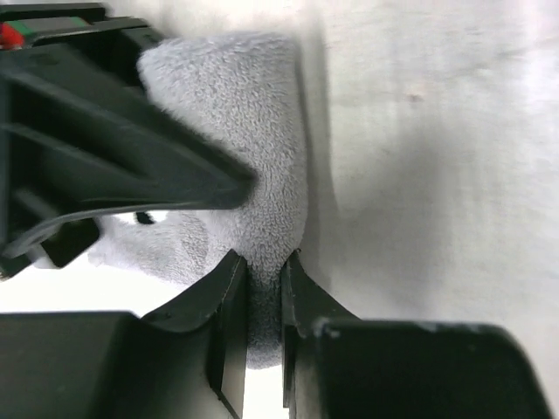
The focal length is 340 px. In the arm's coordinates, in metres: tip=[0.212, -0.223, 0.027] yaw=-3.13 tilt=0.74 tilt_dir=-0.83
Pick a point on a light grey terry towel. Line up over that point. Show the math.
Light grey terry towel: pixel (228, 85)
Going straight down, the gripper lands at: (285, 239)
Offset right in the picture: about -0.005 m
Offset up in the picture: about 0.068 m
Picture right, in the arm's axes = (cos(yaw), sin(yaw)) = (cos(-3.13), sin(-3.13)) = (-1.000, -0.012)
Picture up, in the arm's axes = (-sin(yaw), cos(yaw)) = (0.012, -1.000)
Move = offset right * picture right + offset up * picture up = -0.005 * (-1.000, -0.012) + 0.068 * (0.012, -1.000) = (0.006, -0.068) m
Target = tip + move = (0.212, -0.223) + (0.006, -0.068) = (0.218, -0.291) m
Distance to move = sqrt(0.006^2 + (-0.068)^2) = 0.068 m
Already lined up (within 0.02 m)? 0.068 >= 0.02, so no
